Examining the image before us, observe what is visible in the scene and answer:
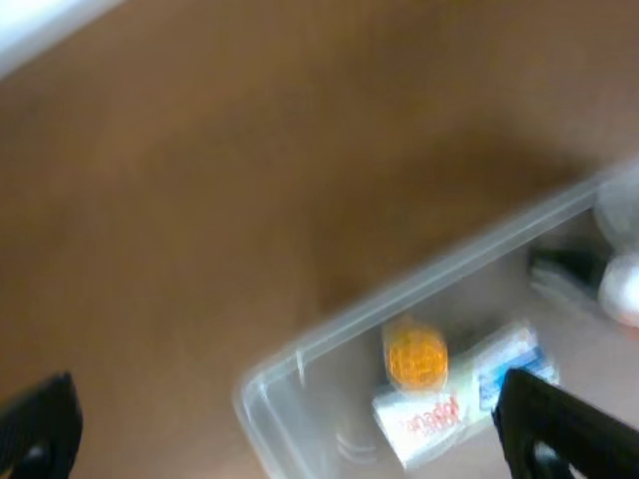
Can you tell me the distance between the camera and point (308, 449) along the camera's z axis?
0.357m

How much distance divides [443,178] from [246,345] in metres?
0.209

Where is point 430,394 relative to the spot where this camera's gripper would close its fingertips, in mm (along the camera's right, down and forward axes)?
(85, 75, 214)

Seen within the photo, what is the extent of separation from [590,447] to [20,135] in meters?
0.466

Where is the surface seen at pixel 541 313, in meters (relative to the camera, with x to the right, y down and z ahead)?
(0.167, 0.056, 0.336)

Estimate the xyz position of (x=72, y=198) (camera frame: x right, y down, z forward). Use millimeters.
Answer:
(-224, -37, 377)

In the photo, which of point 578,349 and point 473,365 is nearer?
point 473,365

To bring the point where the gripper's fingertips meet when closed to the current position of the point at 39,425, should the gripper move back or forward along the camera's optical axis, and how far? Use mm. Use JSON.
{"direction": "back", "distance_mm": 18}

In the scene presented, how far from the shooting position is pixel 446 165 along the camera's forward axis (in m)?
0.341

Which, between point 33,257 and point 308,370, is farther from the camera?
point 33,257

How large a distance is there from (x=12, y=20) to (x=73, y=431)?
1.357 feet

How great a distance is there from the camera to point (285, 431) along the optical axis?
359 mm

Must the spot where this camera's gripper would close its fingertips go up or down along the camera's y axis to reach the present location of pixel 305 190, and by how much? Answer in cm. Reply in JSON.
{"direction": "up", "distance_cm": 7.4}

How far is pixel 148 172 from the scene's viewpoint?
36.9 centimetres

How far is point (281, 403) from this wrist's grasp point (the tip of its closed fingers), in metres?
0.285

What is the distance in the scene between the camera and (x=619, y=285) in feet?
0.731

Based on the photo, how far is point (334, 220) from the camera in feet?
1.154

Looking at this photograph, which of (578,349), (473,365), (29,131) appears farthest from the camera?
(29,131)

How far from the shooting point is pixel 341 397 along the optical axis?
0.353m

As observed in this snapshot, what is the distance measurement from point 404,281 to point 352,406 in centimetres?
11.0

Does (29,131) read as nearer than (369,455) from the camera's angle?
No

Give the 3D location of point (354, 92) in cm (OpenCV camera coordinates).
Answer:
(2.8, -11.8, 34.8)

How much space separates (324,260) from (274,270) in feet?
0.137

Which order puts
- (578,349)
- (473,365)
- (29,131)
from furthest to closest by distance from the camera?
(29,131), (578,349), (473,365)

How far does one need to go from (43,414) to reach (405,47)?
34.5 cm

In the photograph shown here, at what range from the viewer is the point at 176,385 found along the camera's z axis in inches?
14.53

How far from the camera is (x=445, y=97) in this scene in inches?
13.42
